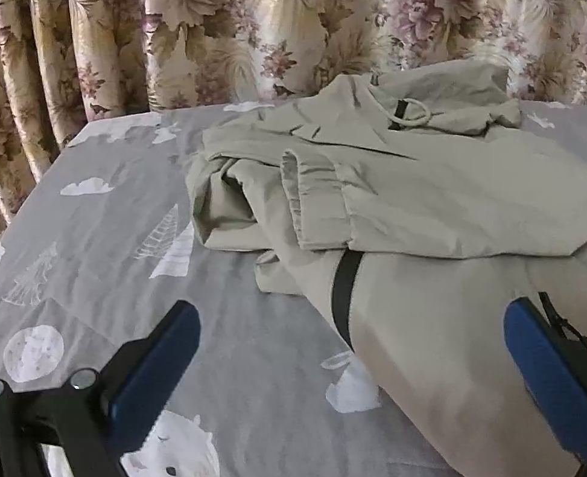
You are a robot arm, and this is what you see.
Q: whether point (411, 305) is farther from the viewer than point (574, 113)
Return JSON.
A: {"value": false}
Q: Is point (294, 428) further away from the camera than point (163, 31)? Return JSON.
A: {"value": false}
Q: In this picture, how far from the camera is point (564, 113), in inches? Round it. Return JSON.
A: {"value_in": 21}
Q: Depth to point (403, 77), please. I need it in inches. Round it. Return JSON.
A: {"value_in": 20}
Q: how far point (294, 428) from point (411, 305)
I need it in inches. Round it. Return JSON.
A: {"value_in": 4}
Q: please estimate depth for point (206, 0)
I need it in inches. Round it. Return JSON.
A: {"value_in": 21}
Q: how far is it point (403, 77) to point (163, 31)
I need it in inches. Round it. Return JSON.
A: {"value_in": 15}
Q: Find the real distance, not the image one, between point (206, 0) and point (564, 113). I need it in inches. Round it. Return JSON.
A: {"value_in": 28}
